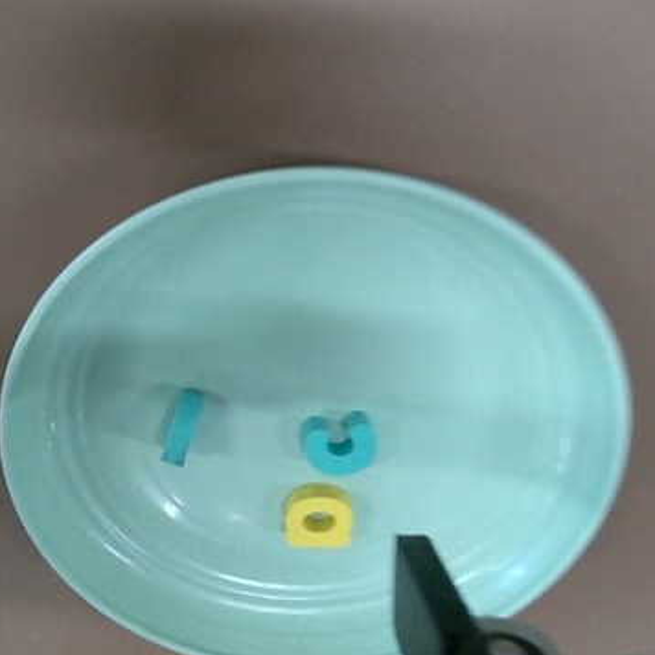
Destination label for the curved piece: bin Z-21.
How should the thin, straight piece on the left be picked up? It should be gripped gently across its narrow sides so that it does not slip or twist.
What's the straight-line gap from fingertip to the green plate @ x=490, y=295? Roughly 11.8 cm.
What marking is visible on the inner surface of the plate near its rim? Concentric ring-like lines run around the inside of the plate near its rim.
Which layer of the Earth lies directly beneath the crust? The mantle
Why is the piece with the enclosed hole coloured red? The piece with the enclosed hole is not red; it is yellow.
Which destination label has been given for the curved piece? The destination label for the curved piece is bin Z-21.
